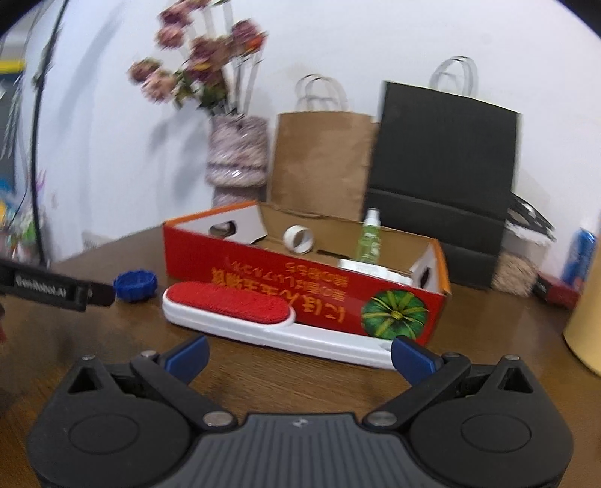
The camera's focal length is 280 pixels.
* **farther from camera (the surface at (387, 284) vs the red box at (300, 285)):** the red box at (300, 285)
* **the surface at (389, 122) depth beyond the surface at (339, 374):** 0.188 meters
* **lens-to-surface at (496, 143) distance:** 0.341 meters
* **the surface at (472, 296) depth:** 0.391 meters
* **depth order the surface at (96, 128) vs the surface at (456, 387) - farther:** the surface at (96, 128)
